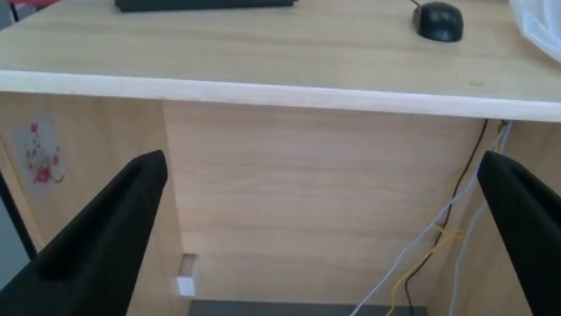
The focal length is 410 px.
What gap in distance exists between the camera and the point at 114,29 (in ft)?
1.435

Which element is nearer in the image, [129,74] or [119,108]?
[129,74]

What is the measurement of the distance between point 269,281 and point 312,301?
0.543 ft

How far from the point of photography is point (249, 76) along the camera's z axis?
34.8 centimetres

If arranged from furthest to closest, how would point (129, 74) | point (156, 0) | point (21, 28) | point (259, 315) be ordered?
point (259, 315) → point (156, 0) → point (21, 28) → point (129, 74)

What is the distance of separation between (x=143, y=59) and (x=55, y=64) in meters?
0.070

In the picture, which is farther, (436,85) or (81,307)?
(436,85)

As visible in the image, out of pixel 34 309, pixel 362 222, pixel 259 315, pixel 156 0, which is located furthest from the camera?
pixel 259 315

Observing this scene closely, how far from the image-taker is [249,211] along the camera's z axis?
106.3 cm

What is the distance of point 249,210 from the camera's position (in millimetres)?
1060

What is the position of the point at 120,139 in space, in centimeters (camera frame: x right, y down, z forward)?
(-25.9, -2.9, 67.3)

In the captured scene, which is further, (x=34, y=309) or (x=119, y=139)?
(x=119, y=139)

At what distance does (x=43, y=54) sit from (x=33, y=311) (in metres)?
0.360

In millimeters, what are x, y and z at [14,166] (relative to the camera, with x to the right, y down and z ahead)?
(-283, 10, 443)

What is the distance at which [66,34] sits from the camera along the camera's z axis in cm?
41.9

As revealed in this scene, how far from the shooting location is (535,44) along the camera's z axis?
1.436ft

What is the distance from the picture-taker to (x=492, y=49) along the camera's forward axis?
460mm

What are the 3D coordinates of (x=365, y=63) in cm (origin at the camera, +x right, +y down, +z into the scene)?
(8.2, -9.1, 39.4)

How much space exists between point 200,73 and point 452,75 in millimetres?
232

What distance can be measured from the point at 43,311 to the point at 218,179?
0.937 metres

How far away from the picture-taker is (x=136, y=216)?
0.107 meters

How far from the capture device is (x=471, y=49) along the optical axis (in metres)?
0.456

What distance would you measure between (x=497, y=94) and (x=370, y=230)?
2.588 ft
